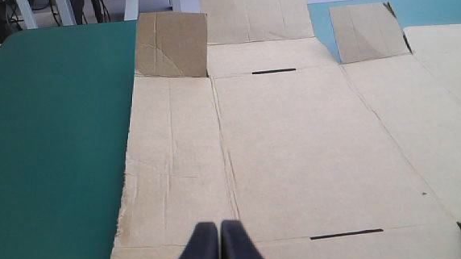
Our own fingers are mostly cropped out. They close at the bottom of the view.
**Distance the end effector must still advance to come level with the flat brown cut-board box at column 313, row 156 in cm? Return JSON.**
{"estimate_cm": 25.0}

**To grab the flat brown cut-board box at column 313, row 156, do I steer left or right? Return JSON.**
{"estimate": "right"}

